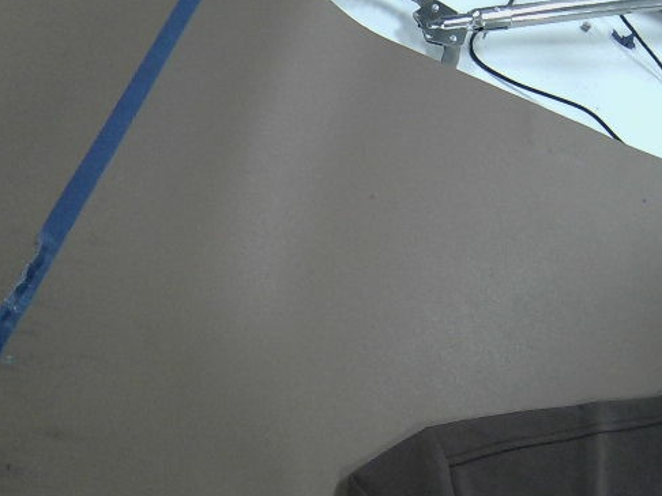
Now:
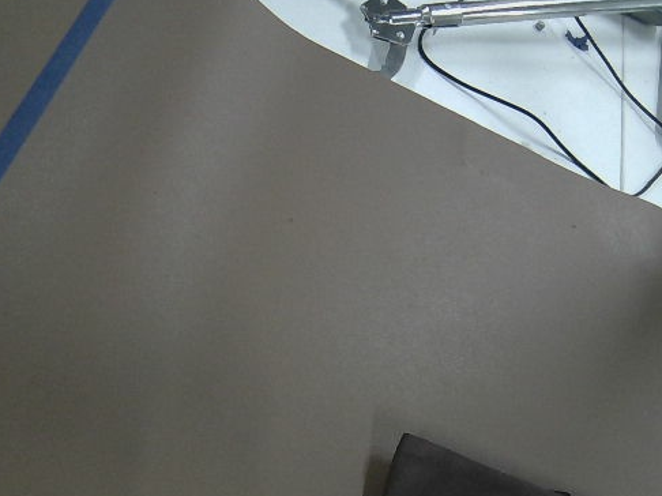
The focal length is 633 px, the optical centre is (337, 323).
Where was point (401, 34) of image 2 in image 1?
[453, 38]
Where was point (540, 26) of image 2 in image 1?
[586, 27]
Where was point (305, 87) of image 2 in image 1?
[377, 77]
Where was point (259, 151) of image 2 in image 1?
[339, 135]
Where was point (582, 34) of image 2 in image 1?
[628, 32]
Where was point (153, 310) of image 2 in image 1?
[252, 278]
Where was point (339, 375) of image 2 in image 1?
[429, 339]
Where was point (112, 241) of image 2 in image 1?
[211, 217]
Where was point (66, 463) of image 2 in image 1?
[181, 417]
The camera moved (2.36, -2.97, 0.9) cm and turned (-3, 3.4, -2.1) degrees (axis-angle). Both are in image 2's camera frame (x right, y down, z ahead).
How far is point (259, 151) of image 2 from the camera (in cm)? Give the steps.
Same point in image 1: (339, 135)
Lens distortion: small
Corrected for the turn = (339, 135) rotated by (3, -3.4, 2.1) degrees = (309, 98)
Parallax in y = 98 − 151 = -53 px
Pixels from centre = 98 − 323 = -225 px
Depth = (focal length × move down − pixels from centre × move ahead) ÷ parallax = (633 × (-2.97) − (-225) × 0.9) ÷ (-53) = (-1880.01 − (-202.5)) ÷ (-53) = -1677.51 ÷ (-53) = 31.7 cm
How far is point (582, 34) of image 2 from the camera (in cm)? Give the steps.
Same point in image 1: (628, 32)
Lens distortion: small
Corrected for the turn = (628, 32) rotated by (3, -3.4, 2.1) degrees = (601, 9)
Parallax in y = 9 − 34 = -25 px
Pixels from centre = 9 − 323 = -314 px
Depth = (focal length × move down − pixels from centre × move ahead) ÷ parallax = (633 × (-2.97) − (-314) × 0.9) ÷ (-25) = (-1880.01 − (-282.6)) ÷ (-25) = -1597.41 ÷ (-25) = 63.9 cm
